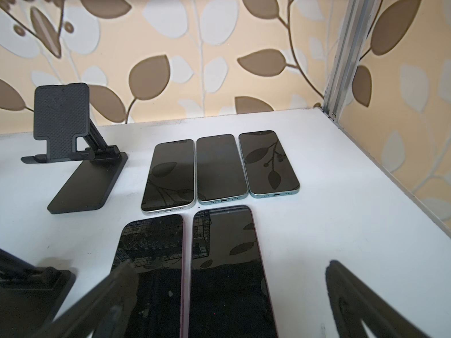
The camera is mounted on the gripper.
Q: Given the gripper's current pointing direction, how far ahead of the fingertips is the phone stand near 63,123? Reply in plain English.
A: The axial distance from the jaws to the phone stand near 63,123 is 181 mm.
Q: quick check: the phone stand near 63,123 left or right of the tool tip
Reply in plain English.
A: The phone stand near 63,123 is positioned to the gripper's left.
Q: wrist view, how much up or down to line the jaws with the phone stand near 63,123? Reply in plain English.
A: In the wrist view, the vertical jog that puts the tool tip in line with the phone stand near 63,123 is 18 mm up.
